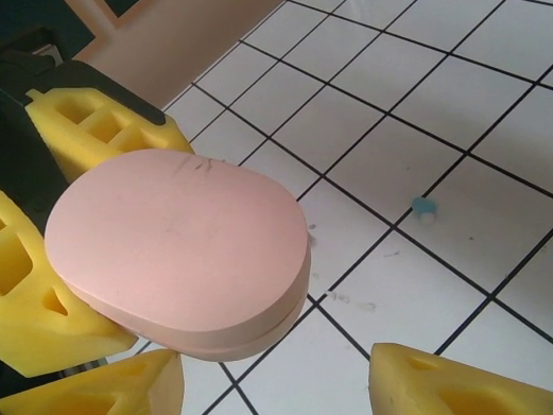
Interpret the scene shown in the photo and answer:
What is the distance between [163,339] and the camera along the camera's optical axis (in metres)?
0.08

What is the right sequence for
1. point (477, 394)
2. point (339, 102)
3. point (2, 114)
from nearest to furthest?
point (477, 394)
point (2, 114)
point (339, 102)

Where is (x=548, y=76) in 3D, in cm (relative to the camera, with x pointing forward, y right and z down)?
(40.7, 26.1, -12.6)

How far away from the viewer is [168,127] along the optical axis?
123 millimetres

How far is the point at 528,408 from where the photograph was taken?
0.06m

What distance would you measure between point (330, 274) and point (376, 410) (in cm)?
29.9

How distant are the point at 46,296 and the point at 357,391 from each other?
0.29 meters

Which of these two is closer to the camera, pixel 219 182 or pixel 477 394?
pixel 477 394

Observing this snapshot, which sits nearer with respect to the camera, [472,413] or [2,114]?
[472,413]

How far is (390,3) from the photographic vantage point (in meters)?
0.56

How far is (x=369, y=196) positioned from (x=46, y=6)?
490 mm

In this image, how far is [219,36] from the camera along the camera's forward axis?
70.2 cm

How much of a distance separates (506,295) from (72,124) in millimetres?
322

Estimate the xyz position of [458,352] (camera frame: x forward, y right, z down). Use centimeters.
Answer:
(31.2, 13.5, 10.8)

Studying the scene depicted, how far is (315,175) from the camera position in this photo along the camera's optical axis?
17.85 inches

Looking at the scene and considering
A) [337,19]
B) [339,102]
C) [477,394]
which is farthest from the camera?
[337,19]

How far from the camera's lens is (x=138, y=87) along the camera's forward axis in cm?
66.9

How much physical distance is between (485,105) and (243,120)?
28.2 centimetres

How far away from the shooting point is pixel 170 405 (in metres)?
0.08

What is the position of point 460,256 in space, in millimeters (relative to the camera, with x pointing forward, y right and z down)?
(350, 152, 41)

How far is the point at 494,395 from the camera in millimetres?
69

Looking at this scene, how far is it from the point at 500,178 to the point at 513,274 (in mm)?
90
